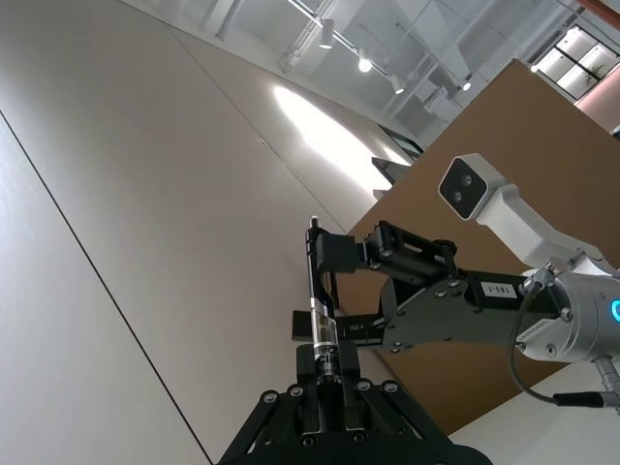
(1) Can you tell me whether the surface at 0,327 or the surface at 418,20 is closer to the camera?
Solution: The surface at 0,327
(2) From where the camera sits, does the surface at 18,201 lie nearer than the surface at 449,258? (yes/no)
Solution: No
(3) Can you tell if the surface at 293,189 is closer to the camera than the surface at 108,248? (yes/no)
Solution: No
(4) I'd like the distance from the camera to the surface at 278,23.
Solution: 244.2 cm
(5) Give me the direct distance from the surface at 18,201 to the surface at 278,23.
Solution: 219.9 cm
